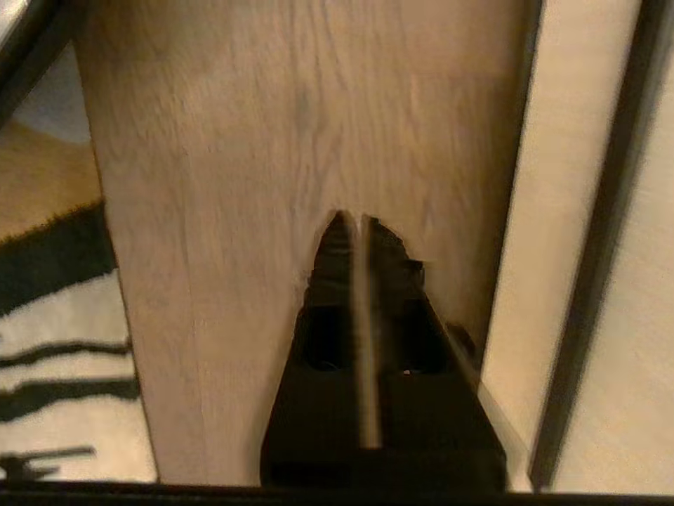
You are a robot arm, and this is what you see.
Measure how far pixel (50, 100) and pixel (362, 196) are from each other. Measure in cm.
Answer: About 36.2 centimeters, straight-line.
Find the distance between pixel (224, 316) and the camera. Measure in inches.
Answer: Maybe 23.2 inches.
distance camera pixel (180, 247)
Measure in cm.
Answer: Its depth is about 54.6 centimeters.
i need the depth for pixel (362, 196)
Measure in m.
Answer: Its depth is about 0.562 meters.
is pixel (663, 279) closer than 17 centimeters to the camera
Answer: No
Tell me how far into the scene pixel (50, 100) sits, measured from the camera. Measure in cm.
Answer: About 46.6 centimeters from the camera.
